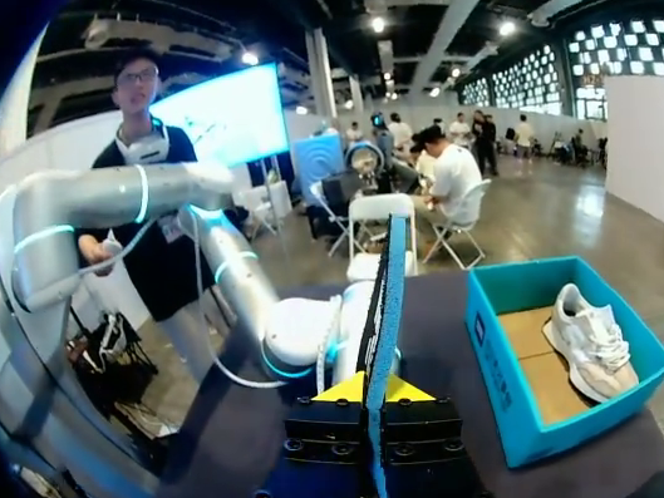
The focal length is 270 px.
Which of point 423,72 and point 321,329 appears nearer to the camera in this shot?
point 321,329

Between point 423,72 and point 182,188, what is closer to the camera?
point 182,188

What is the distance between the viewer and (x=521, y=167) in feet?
16.501

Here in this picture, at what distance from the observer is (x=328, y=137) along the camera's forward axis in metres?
2.821

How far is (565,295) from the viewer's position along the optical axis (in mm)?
363

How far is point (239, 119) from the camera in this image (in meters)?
1.529

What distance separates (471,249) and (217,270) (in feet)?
8.039

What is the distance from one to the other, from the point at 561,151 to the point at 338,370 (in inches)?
309.28

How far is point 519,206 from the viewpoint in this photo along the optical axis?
3174 millimetres

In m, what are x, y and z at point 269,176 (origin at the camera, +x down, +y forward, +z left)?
(-1.368, 4.760, 1.202)

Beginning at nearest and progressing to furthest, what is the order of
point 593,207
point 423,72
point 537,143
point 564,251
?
point 564,251 < point 593,207 < point 537,143 < point 423,72

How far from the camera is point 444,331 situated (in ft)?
1.749

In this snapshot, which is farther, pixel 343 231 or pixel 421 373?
pixel 343 231

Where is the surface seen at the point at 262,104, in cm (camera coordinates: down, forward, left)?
(-95.3, 152.8, 48.7)

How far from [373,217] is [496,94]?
23.700ft

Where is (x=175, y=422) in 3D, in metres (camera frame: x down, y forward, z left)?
(1.081, 1.250, 1.114)

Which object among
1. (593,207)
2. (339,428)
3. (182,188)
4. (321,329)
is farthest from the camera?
(593,207)

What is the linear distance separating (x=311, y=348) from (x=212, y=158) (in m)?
1.651

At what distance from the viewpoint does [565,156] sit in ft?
15.199

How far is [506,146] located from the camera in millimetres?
5663

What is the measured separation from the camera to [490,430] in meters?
0.290

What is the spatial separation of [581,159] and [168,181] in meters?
8.096

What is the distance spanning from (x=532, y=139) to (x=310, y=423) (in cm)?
800.9
